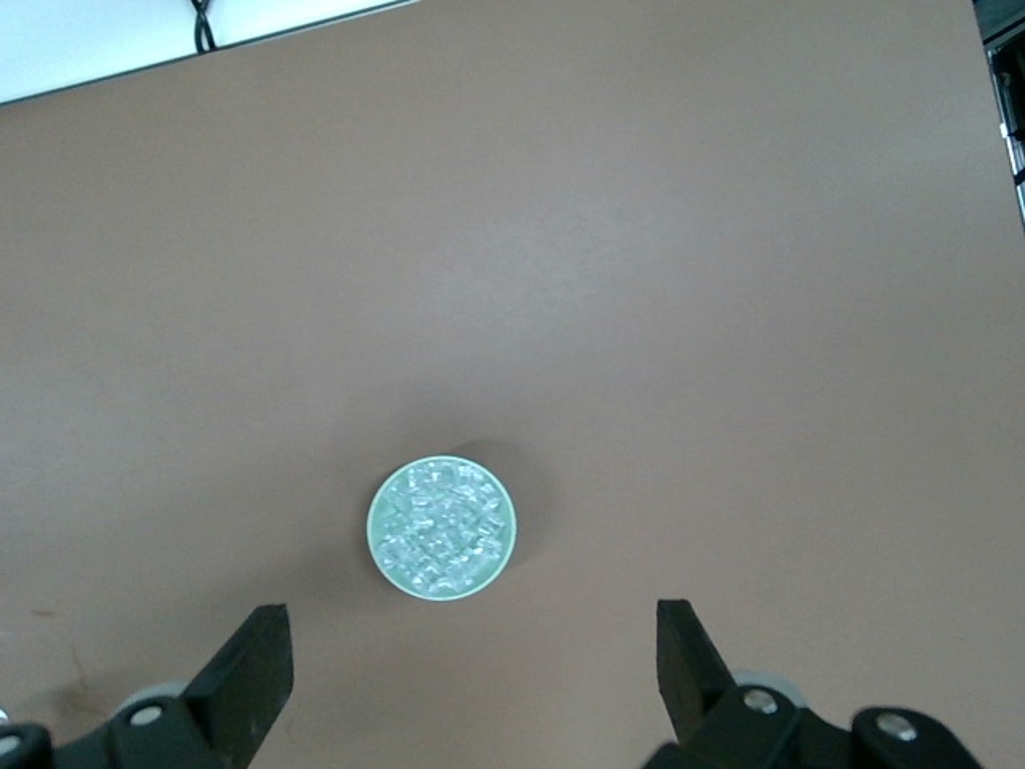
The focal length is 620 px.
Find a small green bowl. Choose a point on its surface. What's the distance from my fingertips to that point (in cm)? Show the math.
Where the fingertips would meet: pixel (475, 612), depth ≈ 16.4 cm
Small green bowl: pixel (442, 513), depth ≈ 58.2 cm
Forward = object depth - fingertip depth = 58.2 - 16.4 = 41.8 cm
Right of the fingertips ≈ -5.8 cm
Down from the fingertips ≈ 5.9 cm
Distance = √(forward² + right² + down²) = √(41.8² + (-5.8)² + 5.9²) = 42.6 cm
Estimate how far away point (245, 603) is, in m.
0.603
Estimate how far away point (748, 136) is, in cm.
61.7
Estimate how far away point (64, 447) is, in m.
0.579
